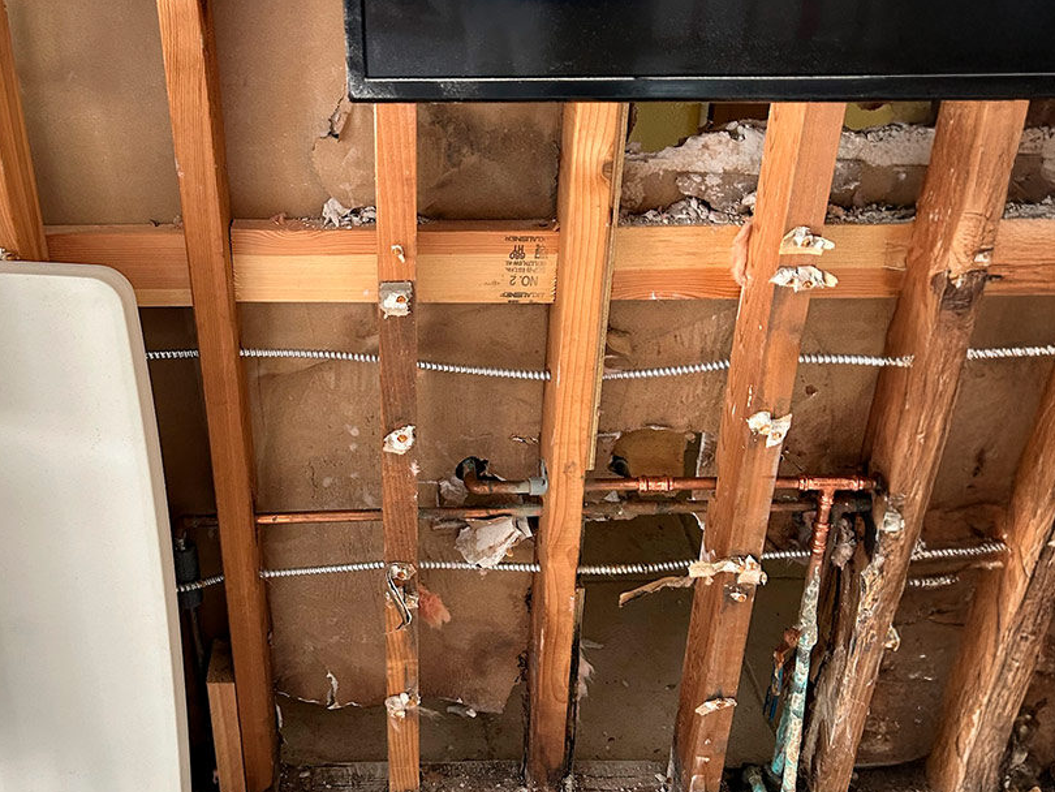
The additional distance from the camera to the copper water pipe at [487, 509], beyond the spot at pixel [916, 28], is 63cm.
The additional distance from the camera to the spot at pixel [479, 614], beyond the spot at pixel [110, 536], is 43cm.
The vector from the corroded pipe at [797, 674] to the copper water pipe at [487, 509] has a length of 51cm.
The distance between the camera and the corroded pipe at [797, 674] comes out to 186cm.
